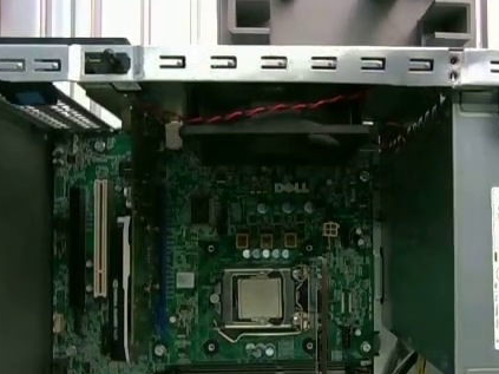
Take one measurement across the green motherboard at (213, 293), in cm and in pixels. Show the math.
Real size ≈ 24.2 cm
Opposite edges: (53, 291), (373, 296)
Size in the image = √((373 - 53)² + (296 - 291)²) = 320 px
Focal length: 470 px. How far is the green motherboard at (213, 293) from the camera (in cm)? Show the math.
Distance from the camera = focal length × real size / size in the image = 470 × 24.2 / 320 = 35.5 cm
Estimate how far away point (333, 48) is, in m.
0.206
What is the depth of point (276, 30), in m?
0.371
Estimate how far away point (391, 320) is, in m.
0.341
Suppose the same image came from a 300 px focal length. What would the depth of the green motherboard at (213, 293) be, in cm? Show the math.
Distance from the camera = focal length × real size / size in the image = 300 × 24.2 / 320 = 22.7 cm
